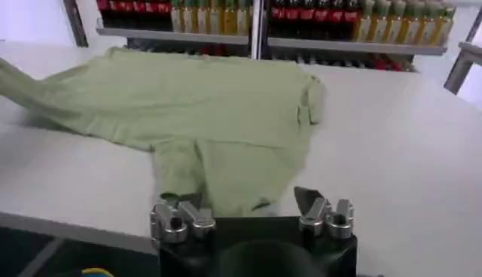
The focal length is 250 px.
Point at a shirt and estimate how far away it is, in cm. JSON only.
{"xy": [202, 105], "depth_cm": 43.6}
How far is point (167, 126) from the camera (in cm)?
36.8
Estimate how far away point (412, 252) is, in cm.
21.2
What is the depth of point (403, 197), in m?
0.27
